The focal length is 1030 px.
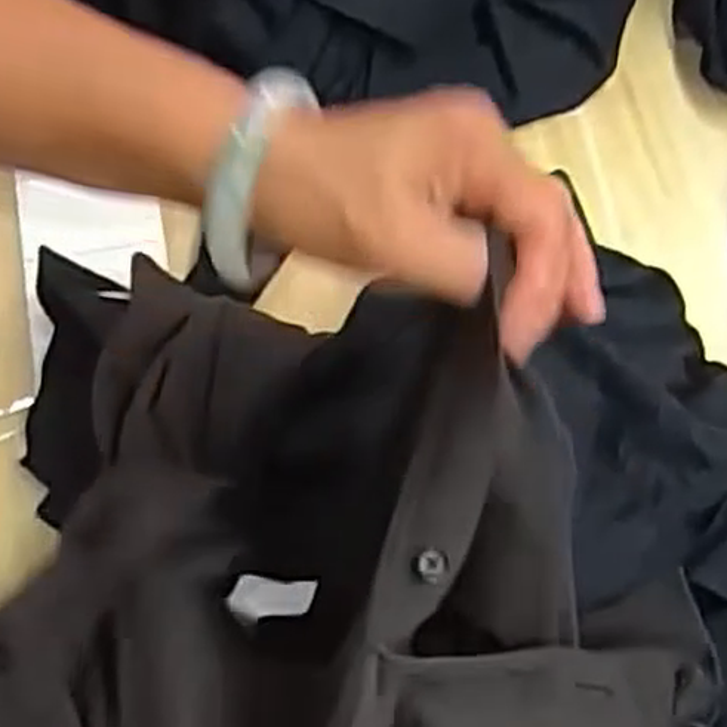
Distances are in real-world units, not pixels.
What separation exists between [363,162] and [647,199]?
265mm

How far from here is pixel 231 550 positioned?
43.7 cm

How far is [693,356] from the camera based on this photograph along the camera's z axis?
51.5 centimetres

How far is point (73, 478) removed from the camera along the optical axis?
0.516 metres

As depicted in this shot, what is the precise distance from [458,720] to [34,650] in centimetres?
20.0

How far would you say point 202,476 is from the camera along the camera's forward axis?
0.462 metres

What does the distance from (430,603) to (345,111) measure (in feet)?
0.543

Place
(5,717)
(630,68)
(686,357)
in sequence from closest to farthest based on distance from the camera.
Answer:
1. (5,717)
2. (686,357)
3. (630,68)

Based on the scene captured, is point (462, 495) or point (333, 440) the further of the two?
point (333, 440)

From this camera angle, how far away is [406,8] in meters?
0.580

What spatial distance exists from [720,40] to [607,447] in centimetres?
23.6

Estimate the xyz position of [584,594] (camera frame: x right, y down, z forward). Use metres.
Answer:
(0.099, 0.103, 0.450)

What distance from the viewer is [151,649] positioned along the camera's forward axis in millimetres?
413

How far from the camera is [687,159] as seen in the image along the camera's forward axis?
1.818 feet

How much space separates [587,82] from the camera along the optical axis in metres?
0.582

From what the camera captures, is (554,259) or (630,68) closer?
(554,259)

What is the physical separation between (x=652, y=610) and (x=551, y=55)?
313 millimetres

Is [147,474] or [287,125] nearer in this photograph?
[287,125]

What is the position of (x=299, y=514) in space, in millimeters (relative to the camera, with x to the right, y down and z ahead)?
(-28, 69, 467)

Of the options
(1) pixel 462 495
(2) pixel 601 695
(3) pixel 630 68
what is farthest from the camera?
(3) pixel 630 68

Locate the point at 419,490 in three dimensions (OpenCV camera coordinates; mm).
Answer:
(19, 42, 337)

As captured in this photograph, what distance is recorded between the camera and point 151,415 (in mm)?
482
